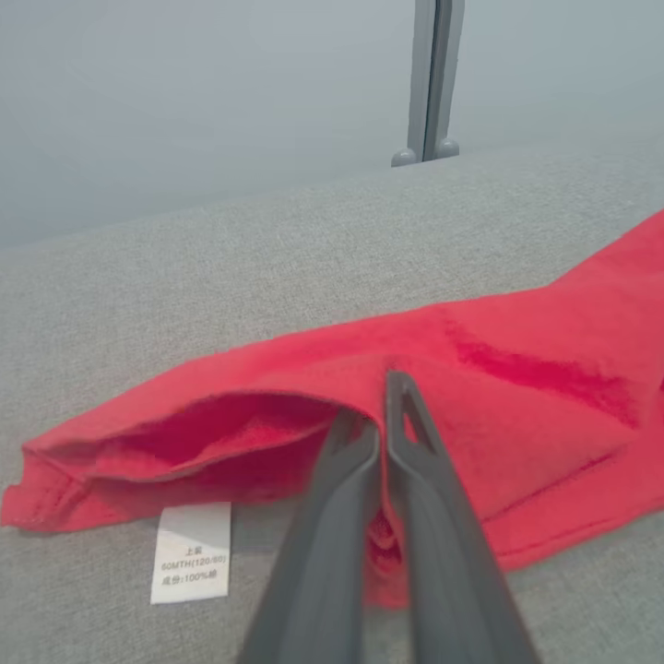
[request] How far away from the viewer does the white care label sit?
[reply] about 15.8 cm
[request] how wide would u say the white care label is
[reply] about 2.7 cm
